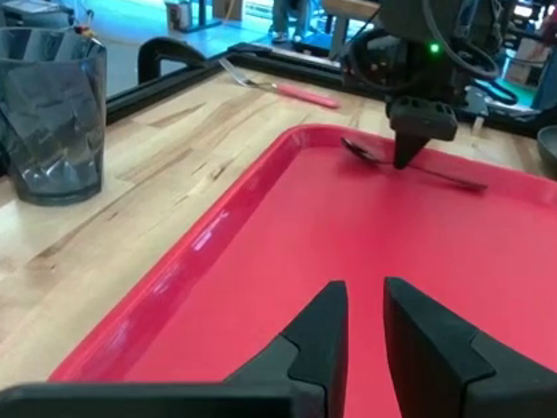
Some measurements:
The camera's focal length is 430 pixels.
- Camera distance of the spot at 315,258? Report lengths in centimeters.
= 34.4
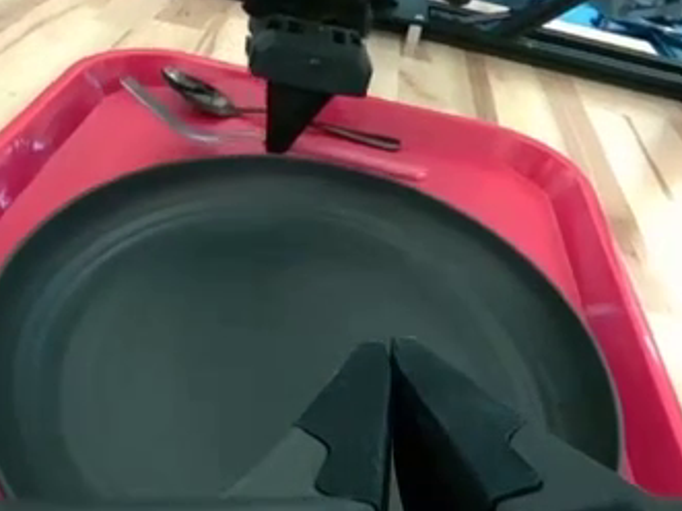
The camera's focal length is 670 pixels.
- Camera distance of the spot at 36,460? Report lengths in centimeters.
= 23.1
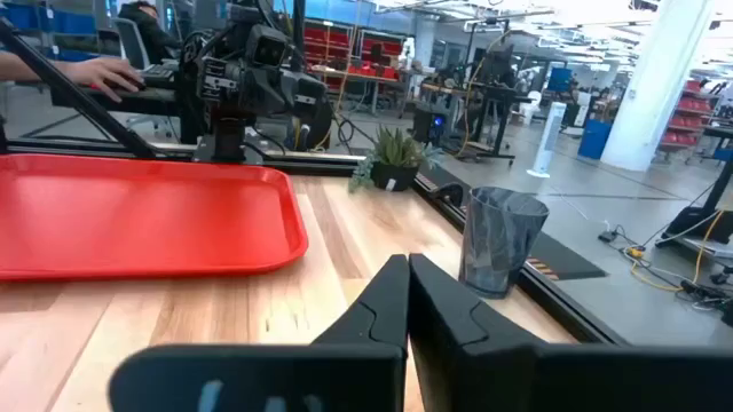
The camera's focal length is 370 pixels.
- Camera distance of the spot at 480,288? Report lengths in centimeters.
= 42.0
